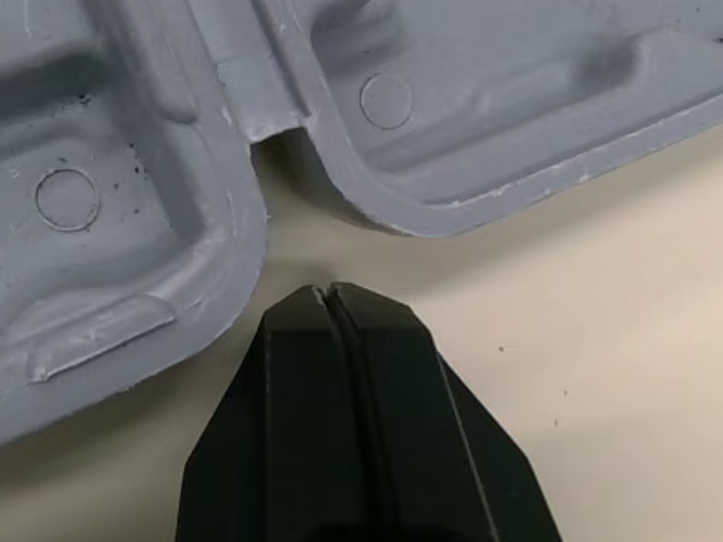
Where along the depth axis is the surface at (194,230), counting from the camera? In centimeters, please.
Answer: 7.9
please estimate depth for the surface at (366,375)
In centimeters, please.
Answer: 7.3
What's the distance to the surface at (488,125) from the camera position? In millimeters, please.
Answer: 108
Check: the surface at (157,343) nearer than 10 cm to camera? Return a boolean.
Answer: true
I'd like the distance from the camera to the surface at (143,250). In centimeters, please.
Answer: 8.8
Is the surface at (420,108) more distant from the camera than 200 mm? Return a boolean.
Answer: false
